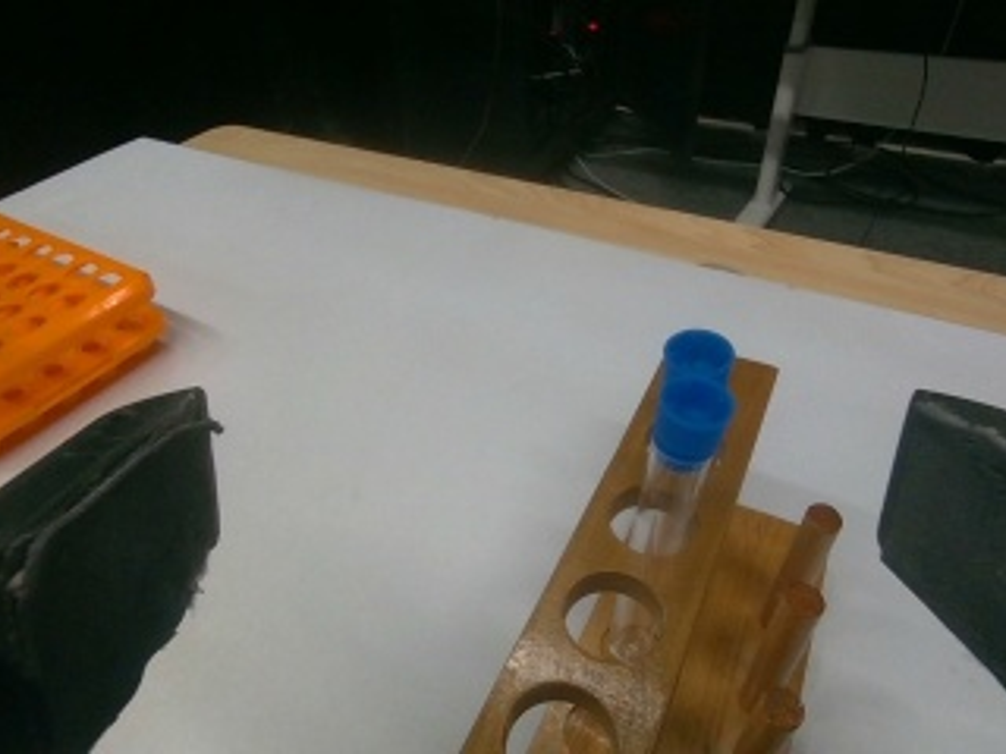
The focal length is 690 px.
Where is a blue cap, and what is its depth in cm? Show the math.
Position in the image: (696, 403)
Endpoints: (684, 467), (702, 377)
Span in the image = √((702 − 684)² + (467 − 377)²) = 92 px
Physical span ≈ 2.1 cm
Depth = focal length × physical span ÷ span in the image = 690 × 2.1 ÷ 92 = 15.8 cm
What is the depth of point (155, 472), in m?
0.070
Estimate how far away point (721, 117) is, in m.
2.055
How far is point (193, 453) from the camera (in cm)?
7.7
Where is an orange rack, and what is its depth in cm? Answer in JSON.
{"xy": [36, 315], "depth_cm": 34.0}
